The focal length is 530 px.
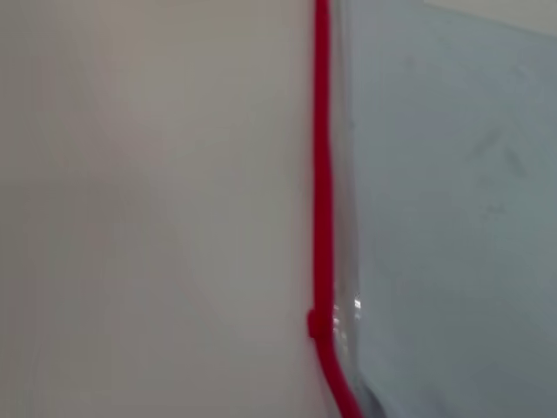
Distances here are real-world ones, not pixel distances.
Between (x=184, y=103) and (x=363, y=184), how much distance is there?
10.3 cm

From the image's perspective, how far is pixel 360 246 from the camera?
26.1 cm

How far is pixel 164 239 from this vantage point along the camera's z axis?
23.8 centimetres

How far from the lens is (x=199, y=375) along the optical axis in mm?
216

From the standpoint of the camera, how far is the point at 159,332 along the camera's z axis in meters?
0.219

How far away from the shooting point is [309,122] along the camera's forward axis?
29.1cm

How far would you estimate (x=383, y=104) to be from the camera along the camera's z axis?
0.311m

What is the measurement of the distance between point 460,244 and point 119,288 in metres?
0.170

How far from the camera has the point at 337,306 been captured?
243 mm

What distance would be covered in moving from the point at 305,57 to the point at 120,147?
12.4cm

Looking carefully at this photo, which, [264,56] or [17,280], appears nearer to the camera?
[17,280]

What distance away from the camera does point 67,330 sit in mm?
213

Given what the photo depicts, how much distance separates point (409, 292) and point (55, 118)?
18.8 cm

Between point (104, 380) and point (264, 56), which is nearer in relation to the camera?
point (104, 380)

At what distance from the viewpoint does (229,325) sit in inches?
8.96

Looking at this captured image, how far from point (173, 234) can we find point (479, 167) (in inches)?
7.03

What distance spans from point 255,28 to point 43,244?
0.568ft

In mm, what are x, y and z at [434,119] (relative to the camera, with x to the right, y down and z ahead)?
(89, -54, 315)

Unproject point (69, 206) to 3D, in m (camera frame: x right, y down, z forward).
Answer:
(-0.095, -0.002, 0.235)

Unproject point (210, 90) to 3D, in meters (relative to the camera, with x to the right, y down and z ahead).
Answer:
(-0.040, -0.065, 0.284)
